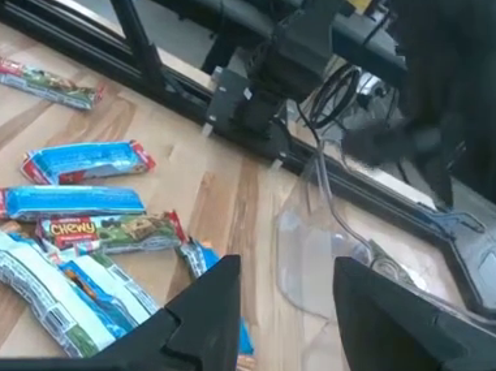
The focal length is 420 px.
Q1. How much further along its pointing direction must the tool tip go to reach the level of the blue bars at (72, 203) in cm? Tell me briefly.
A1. 21.7 cm more.

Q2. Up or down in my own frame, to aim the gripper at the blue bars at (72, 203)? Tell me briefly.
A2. The gripper should go down.

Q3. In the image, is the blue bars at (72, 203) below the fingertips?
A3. Nope.

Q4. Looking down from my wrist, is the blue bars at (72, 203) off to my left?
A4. Yep.

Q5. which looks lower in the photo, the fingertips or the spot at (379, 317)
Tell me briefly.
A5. In the photo, the spot at (379, 317) appears lower than the fingertips.

